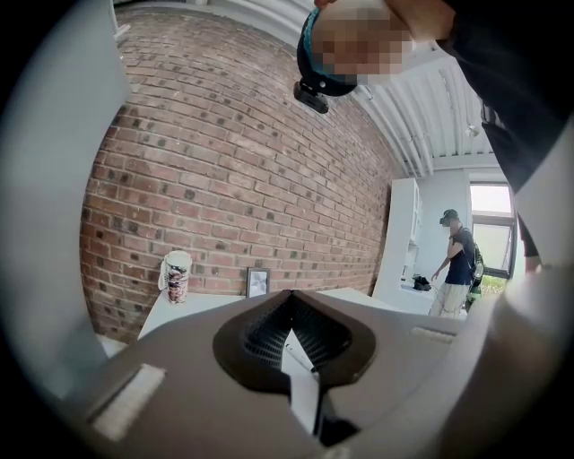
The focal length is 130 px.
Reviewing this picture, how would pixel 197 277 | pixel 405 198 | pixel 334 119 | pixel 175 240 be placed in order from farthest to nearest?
pixel 405 198 > pixel 334 119 > pixel 197 277 > pixel 175 240

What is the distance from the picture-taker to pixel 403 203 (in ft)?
3.720

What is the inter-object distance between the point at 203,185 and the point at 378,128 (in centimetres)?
184.9

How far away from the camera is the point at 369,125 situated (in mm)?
1083

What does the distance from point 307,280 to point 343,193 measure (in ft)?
2.057

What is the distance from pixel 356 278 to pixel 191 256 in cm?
121.4

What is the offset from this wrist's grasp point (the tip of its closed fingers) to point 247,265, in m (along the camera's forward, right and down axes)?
(0.474, -0.195, 0.126)

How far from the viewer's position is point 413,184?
3.479 ft

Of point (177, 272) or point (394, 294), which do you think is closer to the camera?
point (177, 272)

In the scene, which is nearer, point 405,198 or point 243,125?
point 243,125

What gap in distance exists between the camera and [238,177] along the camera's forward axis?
0.531 m

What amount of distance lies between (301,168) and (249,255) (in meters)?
0.517

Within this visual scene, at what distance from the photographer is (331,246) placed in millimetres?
864

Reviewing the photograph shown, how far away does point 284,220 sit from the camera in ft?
2.188

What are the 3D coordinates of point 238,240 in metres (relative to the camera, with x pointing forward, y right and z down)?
(0.557, -0.215, 0.062)

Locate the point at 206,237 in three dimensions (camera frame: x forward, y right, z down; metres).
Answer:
(0.489, -0.324, 0.044)

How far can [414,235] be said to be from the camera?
1.138m

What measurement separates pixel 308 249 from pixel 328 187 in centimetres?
40.0

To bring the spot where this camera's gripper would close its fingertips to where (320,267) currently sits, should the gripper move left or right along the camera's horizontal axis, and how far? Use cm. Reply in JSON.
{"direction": "right", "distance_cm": 19.5}

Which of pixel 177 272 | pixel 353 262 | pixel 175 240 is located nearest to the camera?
pixel 177 272

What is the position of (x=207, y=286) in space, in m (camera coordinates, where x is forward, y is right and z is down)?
(0.497, -0.342, 0.256)

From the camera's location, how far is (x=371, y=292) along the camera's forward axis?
1.329 m

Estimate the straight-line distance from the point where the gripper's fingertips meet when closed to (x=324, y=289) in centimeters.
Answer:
88.3

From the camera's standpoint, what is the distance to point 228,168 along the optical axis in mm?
507

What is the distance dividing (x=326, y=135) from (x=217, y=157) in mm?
684

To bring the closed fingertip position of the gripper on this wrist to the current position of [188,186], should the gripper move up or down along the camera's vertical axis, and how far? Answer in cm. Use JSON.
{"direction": "up", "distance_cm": 20.5}

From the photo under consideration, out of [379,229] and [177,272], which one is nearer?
[177,272]
